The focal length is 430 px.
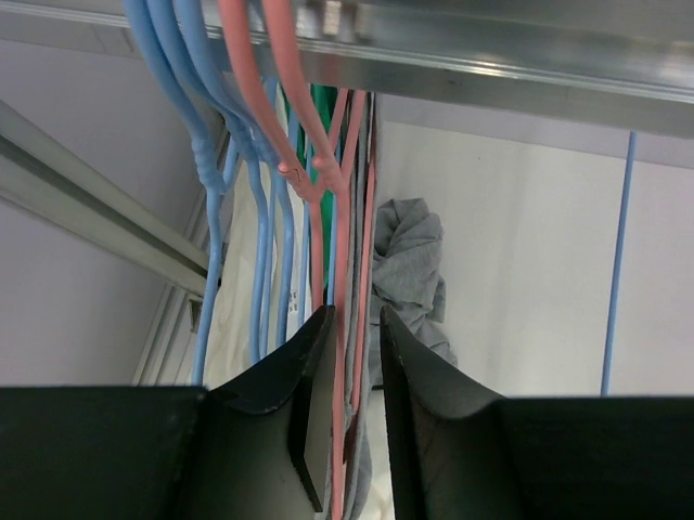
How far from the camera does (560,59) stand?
0.222 ft

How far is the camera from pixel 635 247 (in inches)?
21.42

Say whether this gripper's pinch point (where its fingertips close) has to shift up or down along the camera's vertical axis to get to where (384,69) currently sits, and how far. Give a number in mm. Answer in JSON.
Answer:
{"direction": "up", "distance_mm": 53}

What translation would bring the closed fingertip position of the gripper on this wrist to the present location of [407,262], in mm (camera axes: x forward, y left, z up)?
(314, -59, 17)

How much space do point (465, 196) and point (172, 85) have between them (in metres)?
0.540

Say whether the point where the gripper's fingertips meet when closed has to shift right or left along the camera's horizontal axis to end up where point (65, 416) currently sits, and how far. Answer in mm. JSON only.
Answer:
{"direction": "left", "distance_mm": 24}

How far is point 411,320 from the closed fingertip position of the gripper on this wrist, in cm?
33.5

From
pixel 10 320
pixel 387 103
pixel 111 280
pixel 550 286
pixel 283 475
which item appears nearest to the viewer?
pixel 283 475

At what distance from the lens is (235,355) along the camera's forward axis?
43.4cm

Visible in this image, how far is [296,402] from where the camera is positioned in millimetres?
70

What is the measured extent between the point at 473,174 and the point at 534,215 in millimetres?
98

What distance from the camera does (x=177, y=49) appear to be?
74 millimetres

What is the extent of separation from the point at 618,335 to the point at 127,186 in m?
0.611

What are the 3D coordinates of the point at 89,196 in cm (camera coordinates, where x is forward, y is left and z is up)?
(27.6, 17.3, 4.2)

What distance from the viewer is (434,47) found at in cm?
7.0

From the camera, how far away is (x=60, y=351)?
431 millimetres

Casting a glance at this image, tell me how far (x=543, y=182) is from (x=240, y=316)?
44.0cm

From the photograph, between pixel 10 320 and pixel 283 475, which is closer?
pixel 283 475

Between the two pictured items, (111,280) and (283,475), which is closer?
(283,475)

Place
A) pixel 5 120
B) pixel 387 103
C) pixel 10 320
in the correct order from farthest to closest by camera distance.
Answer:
1. pixel 387 103
2. pixel 10 320
3. pixel 5 120

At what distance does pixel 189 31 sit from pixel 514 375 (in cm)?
52.5

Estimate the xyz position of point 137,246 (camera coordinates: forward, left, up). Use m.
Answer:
(0.328, 0.168, 0.011)

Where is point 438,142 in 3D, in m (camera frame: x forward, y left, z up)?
(0.611, -0.124, 0.171)

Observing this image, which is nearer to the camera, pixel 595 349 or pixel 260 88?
pixel 260 88

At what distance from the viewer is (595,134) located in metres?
0.551

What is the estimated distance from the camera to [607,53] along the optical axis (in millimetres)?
64

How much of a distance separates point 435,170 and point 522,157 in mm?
123
